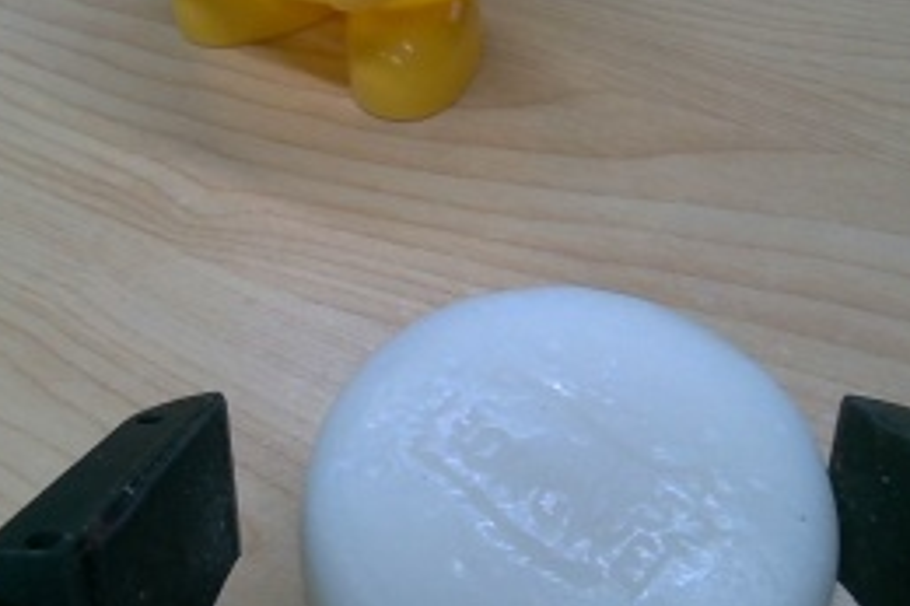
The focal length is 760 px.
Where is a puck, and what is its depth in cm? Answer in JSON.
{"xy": [572, 530], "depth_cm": 8.4}
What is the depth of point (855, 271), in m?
0.15
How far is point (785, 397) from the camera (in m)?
0.10
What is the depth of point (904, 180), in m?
0.16
